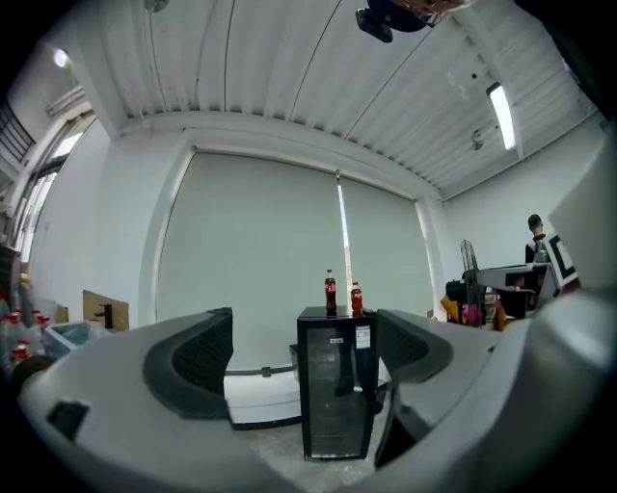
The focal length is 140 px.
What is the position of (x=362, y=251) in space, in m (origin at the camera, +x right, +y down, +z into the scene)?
(0.608, 0.096, 1.561)

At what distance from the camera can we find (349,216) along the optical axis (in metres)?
1.633

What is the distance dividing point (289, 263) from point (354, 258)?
2.295 ft

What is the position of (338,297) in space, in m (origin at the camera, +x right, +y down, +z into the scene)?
(0.287, 0.515, 1.315)

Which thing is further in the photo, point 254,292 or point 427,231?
point 427,231

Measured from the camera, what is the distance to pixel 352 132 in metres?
1.485

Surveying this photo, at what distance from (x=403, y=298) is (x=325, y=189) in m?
1.695

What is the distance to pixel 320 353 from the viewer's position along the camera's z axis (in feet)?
1.858

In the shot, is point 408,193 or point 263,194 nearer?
point 263,194

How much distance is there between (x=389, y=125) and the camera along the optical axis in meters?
1.333

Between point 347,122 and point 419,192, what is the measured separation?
1.845 meters

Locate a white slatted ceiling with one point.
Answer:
(318, 78)

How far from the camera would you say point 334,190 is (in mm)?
1660

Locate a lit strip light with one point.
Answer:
(503, 115)

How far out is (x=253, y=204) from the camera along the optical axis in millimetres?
1262

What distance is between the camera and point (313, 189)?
1.556 meters

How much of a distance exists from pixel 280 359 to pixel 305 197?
153.7 centimetres

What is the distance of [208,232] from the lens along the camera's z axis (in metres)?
1.061

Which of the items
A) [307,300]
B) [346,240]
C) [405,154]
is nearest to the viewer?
[307,300]
